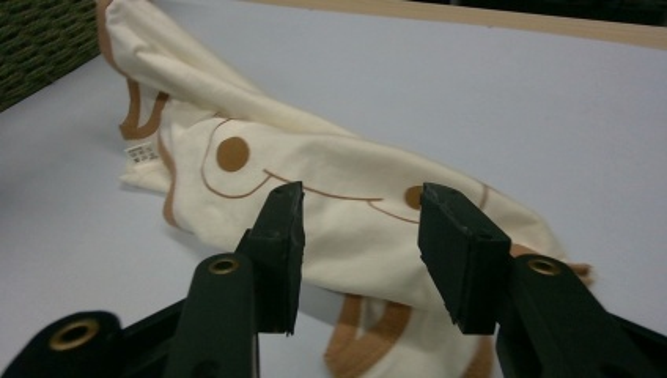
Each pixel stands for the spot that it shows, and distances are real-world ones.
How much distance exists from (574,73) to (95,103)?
421mm

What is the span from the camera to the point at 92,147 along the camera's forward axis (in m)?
0.275

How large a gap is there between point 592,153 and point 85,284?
0.320m

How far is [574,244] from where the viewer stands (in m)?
0.181

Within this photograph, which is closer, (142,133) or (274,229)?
(274,229)

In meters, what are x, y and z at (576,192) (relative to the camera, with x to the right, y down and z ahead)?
(0.145, 0.003, 0.202)

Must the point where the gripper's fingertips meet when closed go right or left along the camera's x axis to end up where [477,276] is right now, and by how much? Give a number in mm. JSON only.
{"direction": "right", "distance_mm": 21}

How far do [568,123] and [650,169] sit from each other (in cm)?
5.4

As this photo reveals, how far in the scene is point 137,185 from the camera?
9.48 inches

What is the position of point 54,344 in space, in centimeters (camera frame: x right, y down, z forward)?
(-4.3, 2.4, 5.2)

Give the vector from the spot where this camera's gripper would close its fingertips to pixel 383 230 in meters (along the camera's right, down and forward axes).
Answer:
(0.014, 0.012, 0.040)

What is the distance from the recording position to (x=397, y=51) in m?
0.323

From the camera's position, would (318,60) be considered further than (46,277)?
Yes

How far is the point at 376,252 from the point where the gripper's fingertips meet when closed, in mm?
44

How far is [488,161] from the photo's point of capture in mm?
224

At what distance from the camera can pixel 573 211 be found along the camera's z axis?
19.4cm

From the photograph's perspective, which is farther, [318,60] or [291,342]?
[318,60]

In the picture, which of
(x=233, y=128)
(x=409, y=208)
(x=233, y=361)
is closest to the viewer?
(x=233, y=361)

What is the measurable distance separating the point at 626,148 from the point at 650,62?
4.53 inches

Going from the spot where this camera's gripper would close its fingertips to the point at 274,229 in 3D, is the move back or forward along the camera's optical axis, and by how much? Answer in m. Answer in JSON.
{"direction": "back", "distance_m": 0.036}

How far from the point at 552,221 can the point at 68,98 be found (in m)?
0.416

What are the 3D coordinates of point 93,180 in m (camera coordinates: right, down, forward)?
(-0.176, -0.006, 0.250)

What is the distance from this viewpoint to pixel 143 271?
0.197 metres

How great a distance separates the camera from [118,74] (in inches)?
13.71

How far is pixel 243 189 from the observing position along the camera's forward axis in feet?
0.603

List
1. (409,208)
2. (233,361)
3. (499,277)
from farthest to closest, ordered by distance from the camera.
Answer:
(409,208) > (499,277) > (233,361)

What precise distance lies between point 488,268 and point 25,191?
31.4cm
